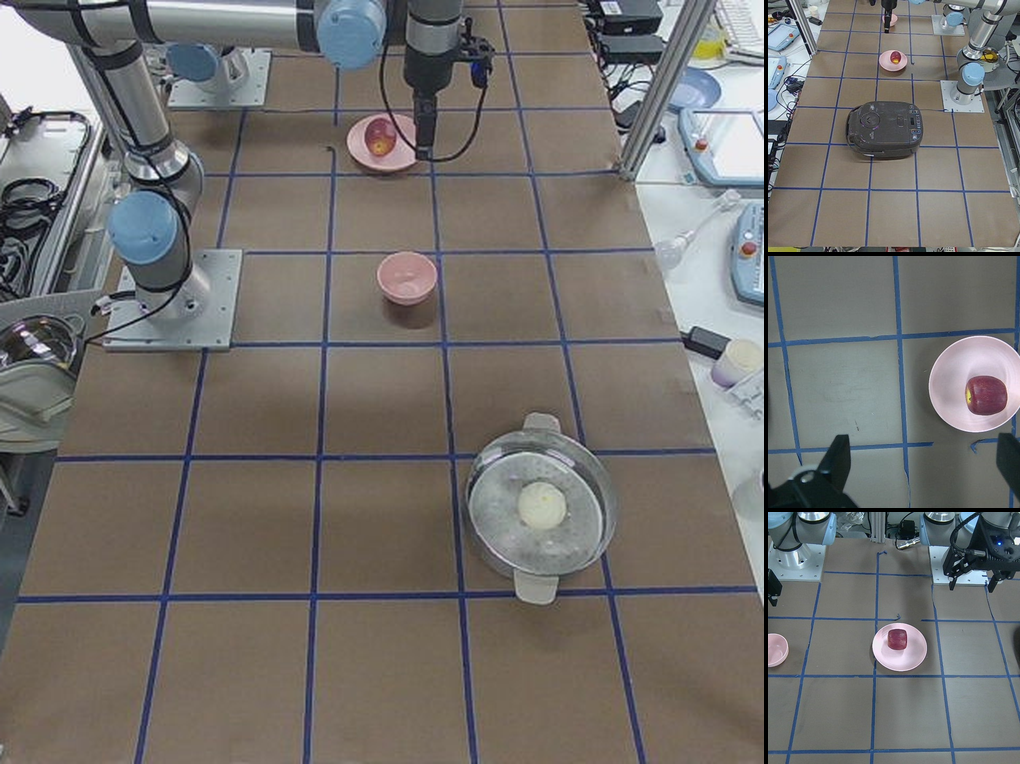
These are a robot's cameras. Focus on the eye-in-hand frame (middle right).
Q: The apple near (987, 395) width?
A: ~0.074 m
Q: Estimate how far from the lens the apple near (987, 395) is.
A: ~0.442 m
